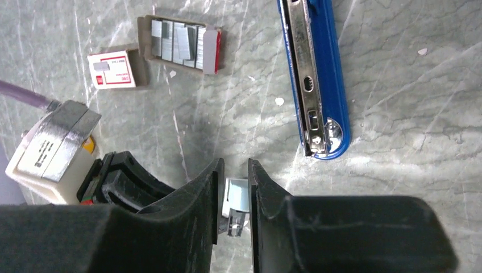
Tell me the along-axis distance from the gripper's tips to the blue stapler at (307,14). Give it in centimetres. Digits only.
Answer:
6.8
